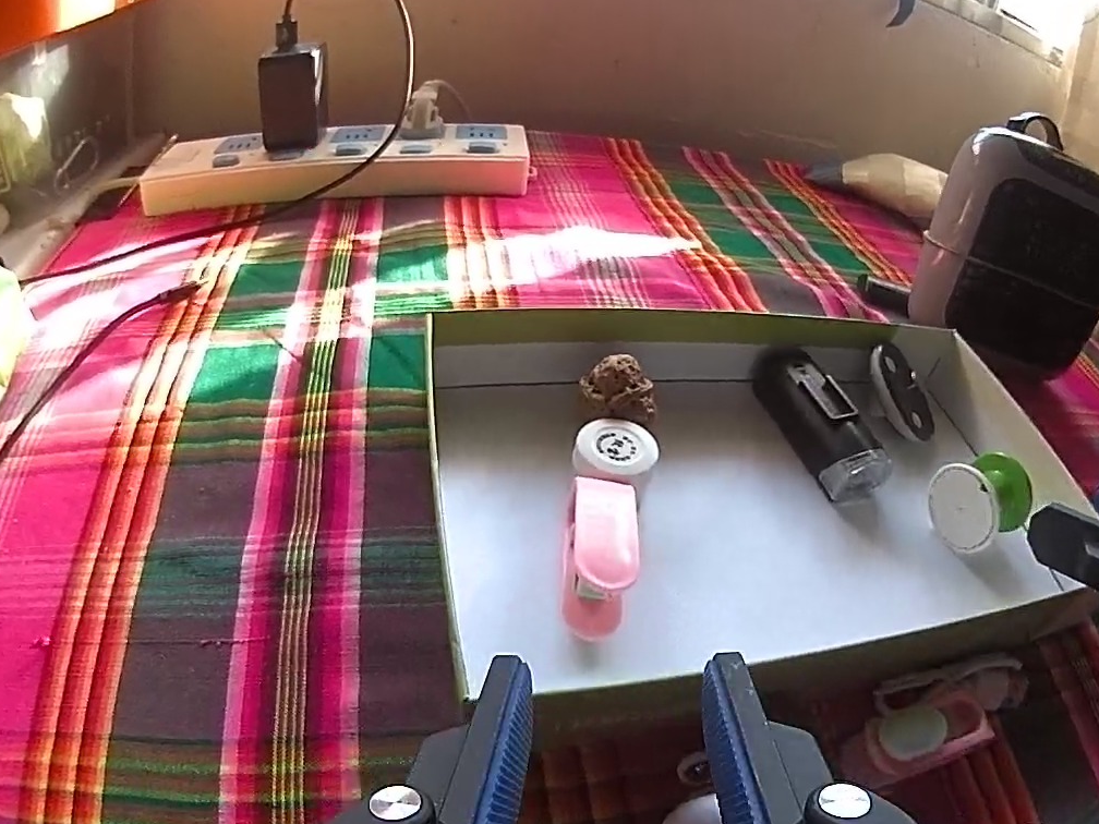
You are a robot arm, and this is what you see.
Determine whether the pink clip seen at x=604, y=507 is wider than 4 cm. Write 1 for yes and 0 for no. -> 0
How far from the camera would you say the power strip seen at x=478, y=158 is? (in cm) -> 35.9 cm
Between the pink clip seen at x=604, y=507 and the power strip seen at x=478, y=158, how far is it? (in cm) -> 27.8 cm
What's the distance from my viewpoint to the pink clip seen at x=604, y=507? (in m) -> 0.191 m
